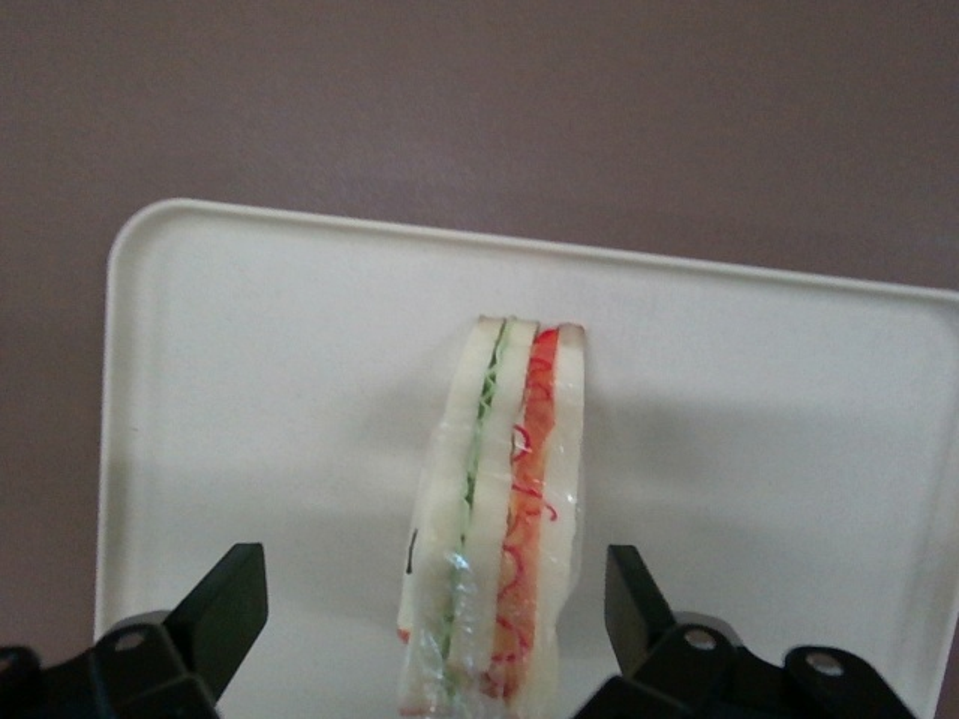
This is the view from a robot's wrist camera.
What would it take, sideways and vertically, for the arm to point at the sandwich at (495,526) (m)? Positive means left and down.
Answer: [-0.016, -0.006]
